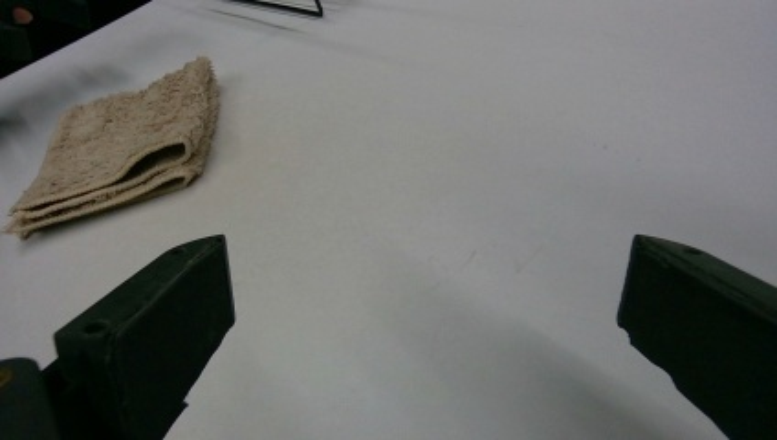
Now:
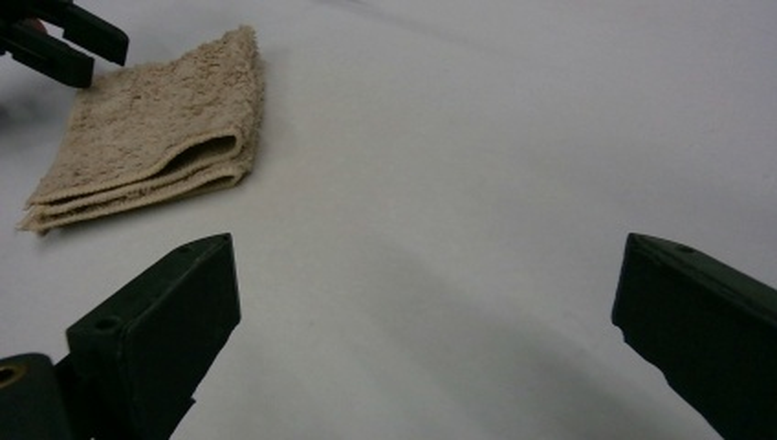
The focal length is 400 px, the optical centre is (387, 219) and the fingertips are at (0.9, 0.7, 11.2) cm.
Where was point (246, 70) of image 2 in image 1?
[199, 92]
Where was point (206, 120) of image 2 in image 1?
[163, 133]
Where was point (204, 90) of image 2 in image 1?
[165, 111]
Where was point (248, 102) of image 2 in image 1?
[199, 117]
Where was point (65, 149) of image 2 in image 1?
[46, 166]
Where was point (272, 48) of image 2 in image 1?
[228, 75]
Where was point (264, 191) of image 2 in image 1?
[211, 189]
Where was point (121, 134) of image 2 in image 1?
[94, 151]
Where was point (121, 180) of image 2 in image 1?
[91, 186]
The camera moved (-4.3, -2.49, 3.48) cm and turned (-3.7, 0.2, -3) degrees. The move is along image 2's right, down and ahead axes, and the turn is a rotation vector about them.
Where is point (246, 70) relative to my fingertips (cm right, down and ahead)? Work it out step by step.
In image 1: (199, 92)
Lens distortion: small
With the camera's turn undone = (199, 92) rotated by (3.7, -0.2, 3) degrees = (201, 53)
Disparity in x = 201 - 246 = -45 px
Pixels from centre = 201 - 387 = -186 px
Depth = (focal length * move right - pixels from centre * move ahead) / disparity = (400 * (-4.3) - (-186) * 3.48) / (-45) = (-1720 - (-647.28)) / (-45) = -1072.72 / (-45) = 23.8 cm
Right of the camera = (x - centre x) * depth / focal length = (246 - 387) * 23.8 / 400 = -8.4 cm
Down from the camera = (y - centre y) * depth / focal length = (70 - 219) * 23.8 / 400 = -8.9 cm
Offset = (right, down, depth) - fingertips = (-8.4, -8.9, 23.8) - (0.9, 0.7, 11.2) = (-9.3, -9.6, 12.6) cm
Between the fingers? no
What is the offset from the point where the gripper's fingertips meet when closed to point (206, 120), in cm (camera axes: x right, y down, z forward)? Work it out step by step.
In image 1: (163, 133)
Lens distortion: small
With the camera's turn undone = (163, 133) rotated by (3.7, -0.2, 3) degrees = (163, 93)
Disparity in x = 163 - 206 = -43 px
Pixels from centre = 163 - 387 = -224 px
Depth = (focal length * move right - pixels from centre * move ahead) / disparity = (400 * (-4.3) - (-224) * 3.48) / (-43) = (-1720 - (-779.52)) / (-43) = -940.48 / (-43) = 21.9 cm
Right of the camera = (x - centre x) * depth / focal length = (206 - 387) * 21.9 / 400 = -9.9 cm
Down from the camera = (y - centre y) * depth / focal length = (120 - 219) * 21.9 / 400 = -5.4 cm
Offset = (right, down, depth) - fingertips = (-9.9, -5.4, 21.9) - (0.9, 0.7, 11.2) = (-10.8, -6.1, 10.7) cm
Between the fingers? no
